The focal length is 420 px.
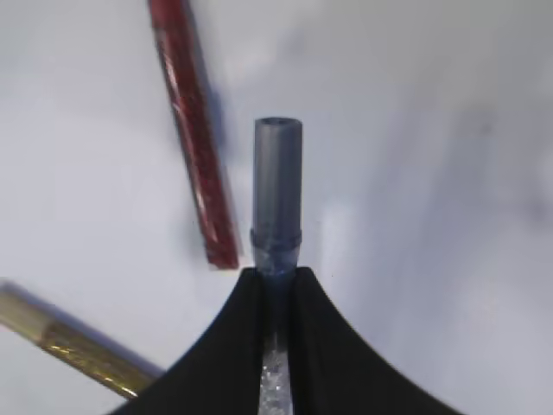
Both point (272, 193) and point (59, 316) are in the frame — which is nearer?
point (272, 193)

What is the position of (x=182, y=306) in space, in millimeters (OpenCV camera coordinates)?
(-45, 55, 202)

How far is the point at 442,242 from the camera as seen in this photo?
18.8 centimetres

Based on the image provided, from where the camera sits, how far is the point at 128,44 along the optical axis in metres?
0.17

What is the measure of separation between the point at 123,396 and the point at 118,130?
12.3 cm

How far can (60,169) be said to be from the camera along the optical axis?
188 mm

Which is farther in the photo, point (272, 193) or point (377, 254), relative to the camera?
point (377, 254)

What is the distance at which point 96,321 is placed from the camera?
0.21 metres

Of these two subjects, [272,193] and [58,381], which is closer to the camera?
[272,193]

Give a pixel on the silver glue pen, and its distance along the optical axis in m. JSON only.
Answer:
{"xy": [276, 194], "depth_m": 0.104}

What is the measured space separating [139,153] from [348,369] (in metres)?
0.14

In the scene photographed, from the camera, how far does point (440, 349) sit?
0.655 ft

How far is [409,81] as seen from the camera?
17.1cm

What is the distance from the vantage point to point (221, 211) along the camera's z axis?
17.9 centimetres

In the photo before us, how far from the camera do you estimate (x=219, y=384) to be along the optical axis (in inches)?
2.62

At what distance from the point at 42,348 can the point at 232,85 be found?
14.8 cm

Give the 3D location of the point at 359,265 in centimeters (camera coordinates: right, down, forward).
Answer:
(3.7, 3.4, 19.2)

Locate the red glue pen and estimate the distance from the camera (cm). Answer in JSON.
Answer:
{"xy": [191, 130], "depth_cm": 16.9}

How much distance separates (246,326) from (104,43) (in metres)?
0.14
